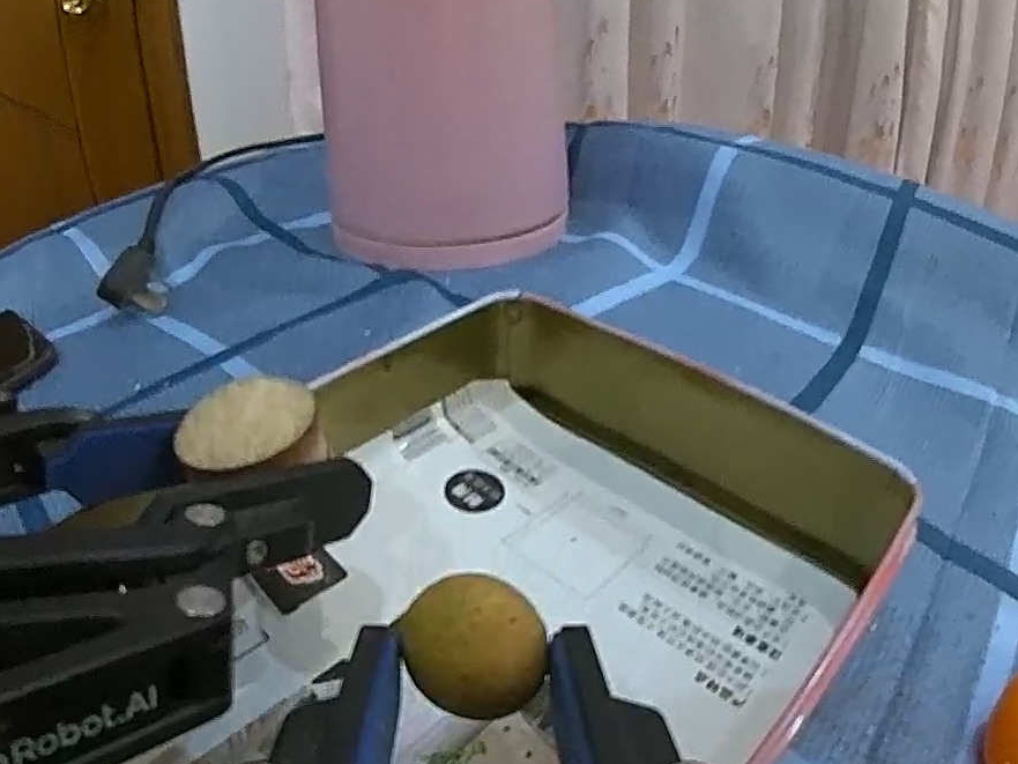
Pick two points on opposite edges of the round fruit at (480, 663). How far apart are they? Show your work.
True span: about 2.6 cm
Edge pixels: (451, 576), (499, 718)
Span in the image = sqrt((499 - 451)^2 + (718 - 576)^2) = 150 px
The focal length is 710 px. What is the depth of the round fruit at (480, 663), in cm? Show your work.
Depth = focal length * true span / span in the image = 710 * 2.6 / 150 = 12.3 cm
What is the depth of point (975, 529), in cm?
20.0
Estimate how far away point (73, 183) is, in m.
0.877
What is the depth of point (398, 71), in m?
0.300
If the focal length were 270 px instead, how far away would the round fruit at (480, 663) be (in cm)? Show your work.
Depth = focal length * true span / span in the image = 270 * 2.6 / 150 = 4.7 cm
